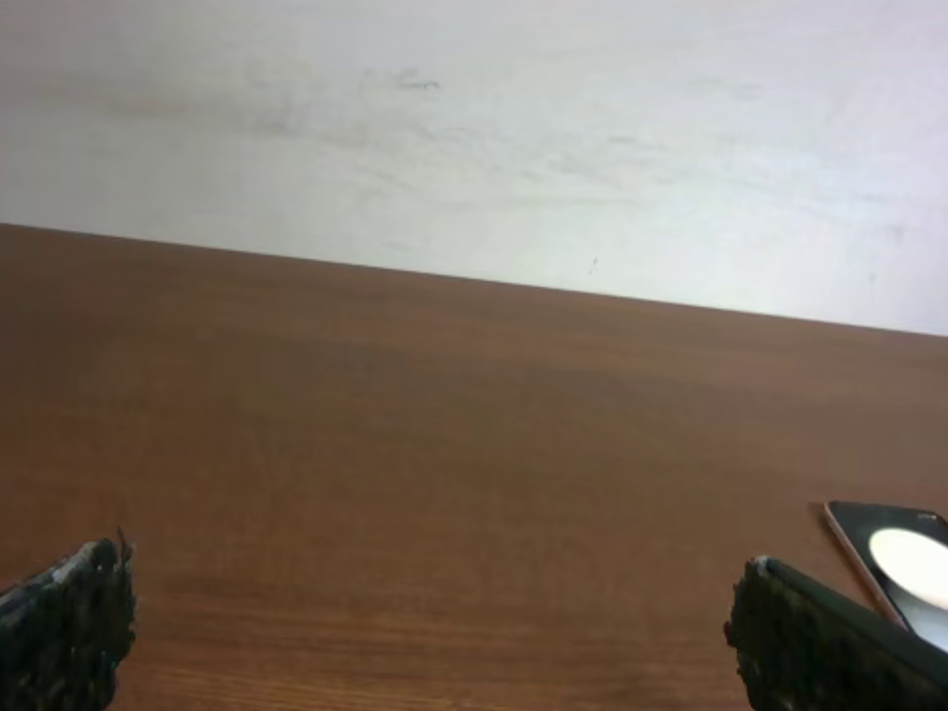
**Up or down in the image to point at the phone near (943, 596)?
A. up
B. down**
B

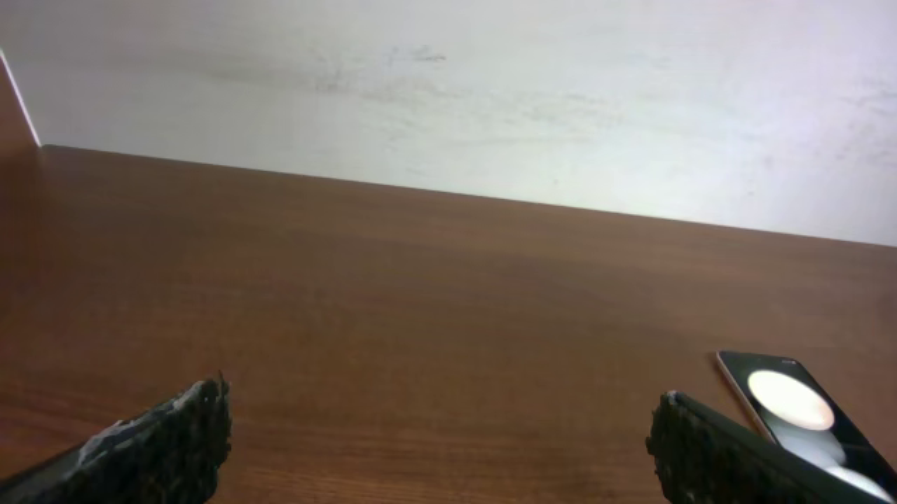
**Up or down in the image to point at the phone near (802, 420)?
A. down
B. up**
A

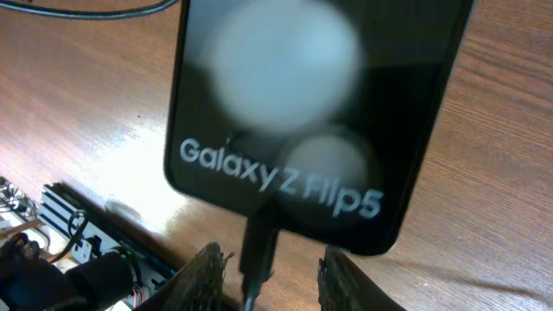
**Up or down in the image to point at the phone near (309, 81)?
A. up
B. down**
A

